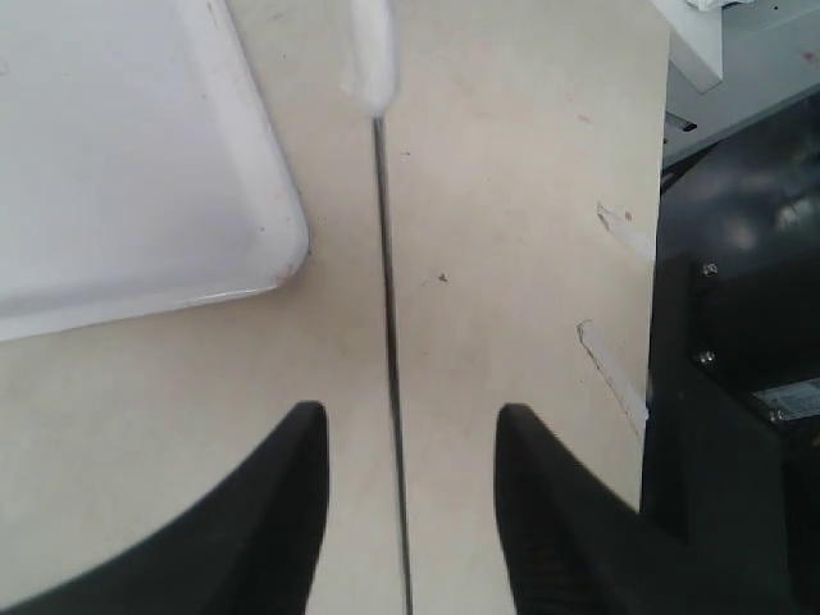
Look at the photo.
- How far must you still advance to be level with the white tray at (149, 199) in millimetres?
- The gripper's remaining advance to be level with the white tray is 134mm.
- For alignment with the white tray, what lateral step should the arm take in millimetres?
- The sideways correction needed to align the end effector with the white tray is 99mm to the left.
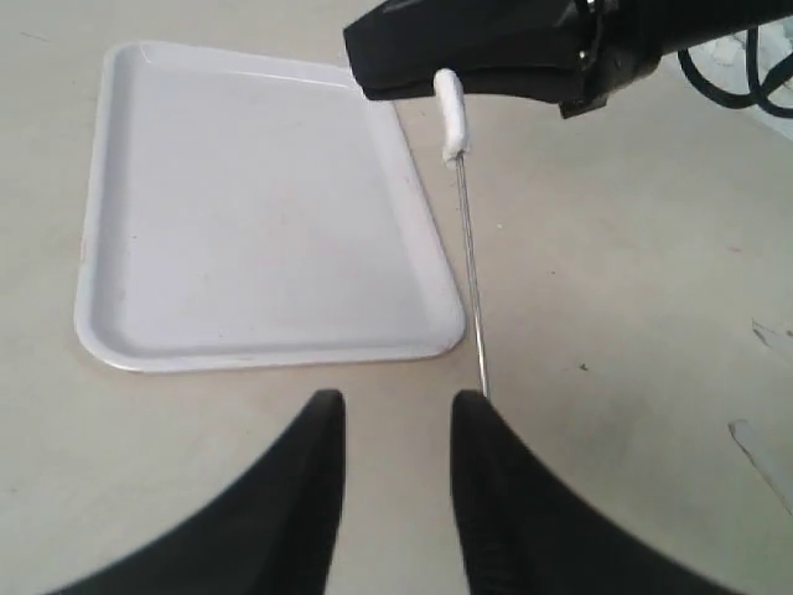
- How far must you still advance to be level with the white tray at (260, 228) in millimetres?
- The gripper's remaining advance to be level with the white tray is 235mm.
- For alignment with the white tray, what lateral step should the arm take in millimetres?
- The sideways correction needed to align the end effector with the white tray is 79mm to the left.
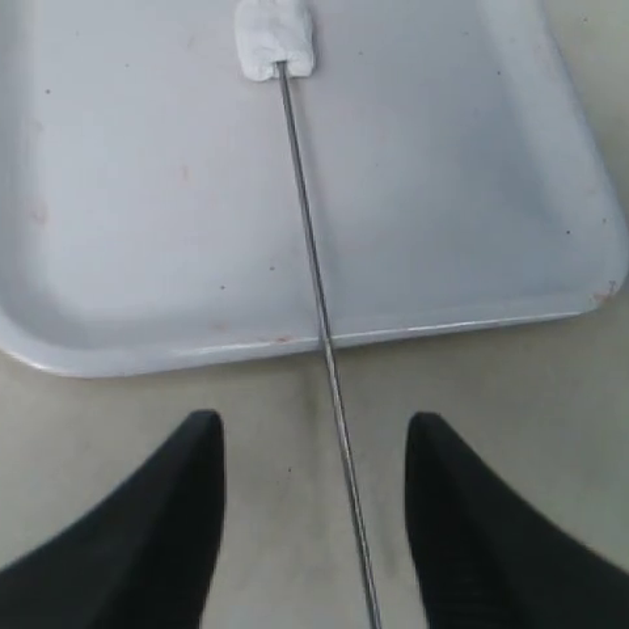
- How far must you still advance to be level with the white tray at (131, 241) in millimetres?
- The gripper's remaining advance to be level with the white tray is 66mm.
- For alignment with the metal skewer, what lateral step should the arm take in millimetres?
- The sideways correction needed to align the end effector with the metal skewer is 13mm to the right.
